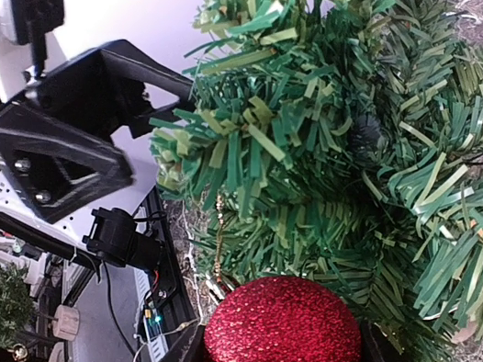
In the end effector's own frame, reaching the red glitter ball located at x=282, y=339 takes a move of 0.0 cm to the right, 2.3 cm up and 1.6 cm back.
